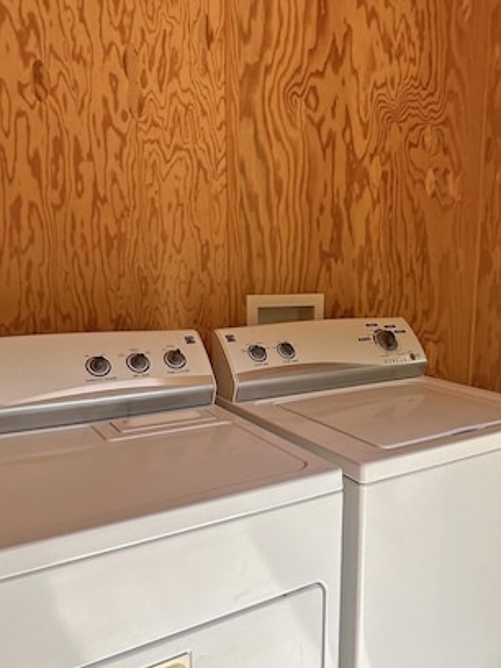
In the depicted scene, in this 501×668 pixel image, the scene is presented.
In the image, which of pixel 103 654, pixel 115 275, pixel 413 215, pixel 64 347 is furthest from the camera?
pixel 413 215

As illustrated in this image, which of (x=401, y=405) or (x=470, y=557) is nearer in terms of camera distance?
(x=470, y=557)

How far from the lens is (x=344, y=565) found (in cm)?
110

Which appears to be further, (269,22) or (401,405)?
(269,22)

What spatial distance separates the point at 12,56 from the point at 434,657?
5.55 ft

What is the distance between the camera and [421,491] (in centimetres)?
112

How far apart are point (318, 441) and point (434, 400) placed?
0.49m

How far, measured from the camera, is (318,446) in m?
1.16

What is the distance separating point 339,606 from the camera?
1086 millimetres

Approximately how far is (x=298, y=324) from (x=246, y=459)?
70 cm

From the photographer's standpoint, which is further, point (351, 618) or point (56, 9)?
point (56, 9)

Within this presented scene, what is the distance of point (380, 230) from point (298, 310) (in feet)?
1.47

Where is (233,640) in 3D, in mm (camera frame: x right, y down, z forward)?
(-24, 491, 934)

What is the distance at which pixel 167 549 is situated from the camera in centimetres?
86

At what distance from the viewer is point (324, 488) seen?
101 centimetres

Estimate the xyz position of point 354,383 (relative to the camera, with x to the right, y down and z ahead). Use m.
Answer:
(0.31, 0.15, 1.73)

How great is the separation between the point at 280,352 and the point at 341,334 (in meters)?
0.23

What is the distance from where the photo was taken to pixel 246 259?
6.16 ft

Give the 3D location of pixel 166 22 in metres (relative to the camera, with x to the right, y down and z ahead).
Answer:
(-0.22, -0.85, 1.69)

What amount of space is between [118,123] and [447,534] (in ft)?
4.32

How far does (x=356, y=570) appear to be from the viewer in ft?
3.52

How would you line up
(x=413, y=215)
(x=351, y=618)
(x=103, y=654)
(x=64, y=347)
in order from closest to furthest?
(x=103, y=654)
(x=351, y=618)
(x=64, y=347)
(x=413, y=215)

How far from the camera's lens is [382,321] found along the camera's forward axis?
187 cm
